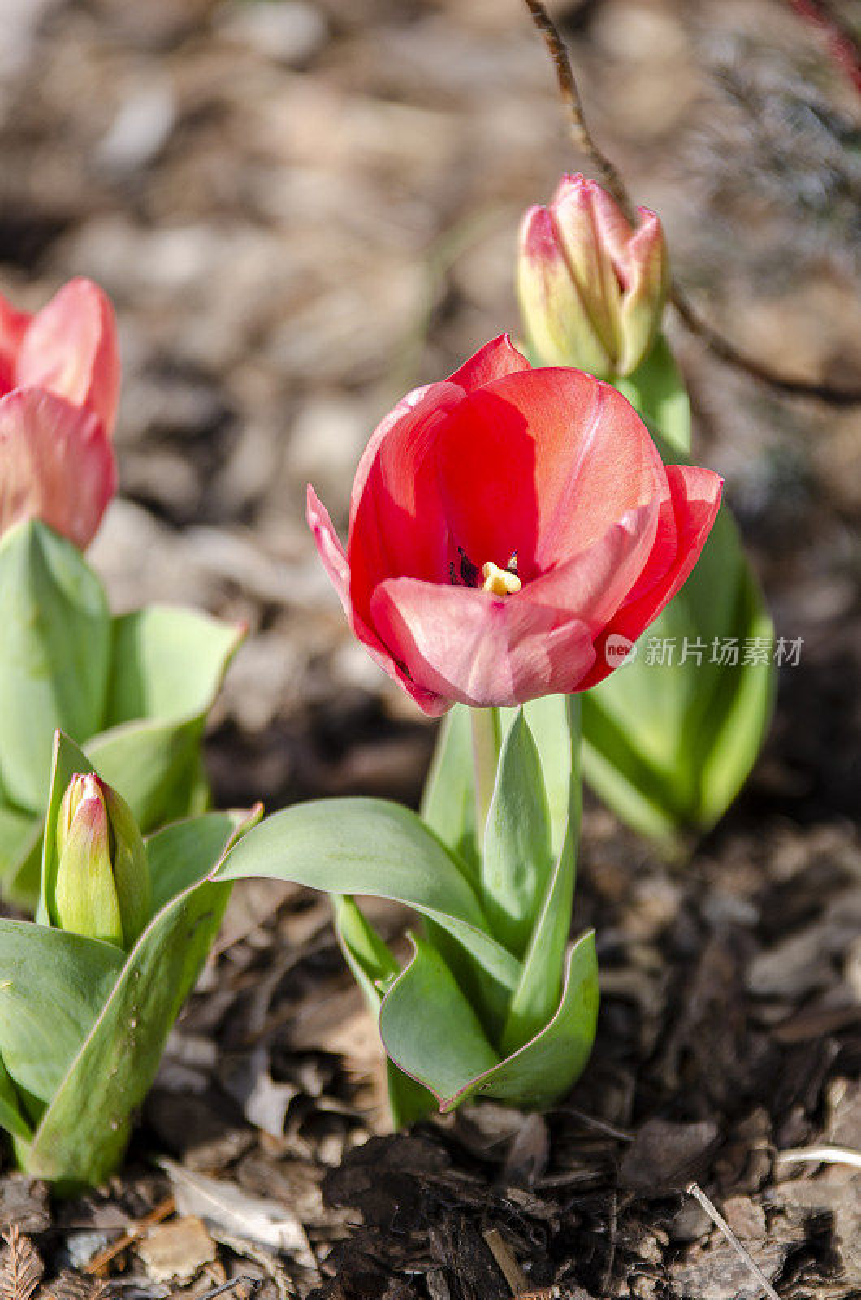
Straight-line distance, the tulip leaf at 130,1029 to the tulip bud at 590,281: 7 in.
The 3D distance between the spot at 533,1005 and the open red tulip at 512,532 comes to 4 in.
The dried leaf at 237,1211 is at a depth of 16 in.
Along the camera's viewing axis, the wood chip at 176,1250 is 16 in out.
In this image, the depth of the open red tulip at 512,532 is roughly 14 in.
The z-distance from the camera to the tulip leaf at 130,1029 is 15 in.
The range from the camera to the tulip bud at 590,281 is 16 in.
